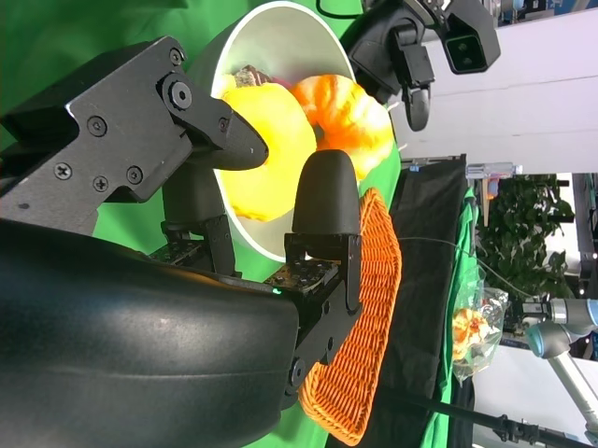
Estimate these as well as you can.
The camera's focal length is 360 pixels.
### Find the depth of the surface at (333,55).
1.0 feet

### Find the depth of the surface at (448,113).
8.5 feet

### Find the depth of the surface at (402,123).
9.3 feet

### Find the depth of the surface at (383,386).
3.0 feet

### Find the depth of the surface at (563,244).
14.6 feet

### Find the depth of the surface at (503,355).
6.1 feet

### Is the surface at (82,361) more than 0.2 feet from where the picture was taken? Yes or no?
No

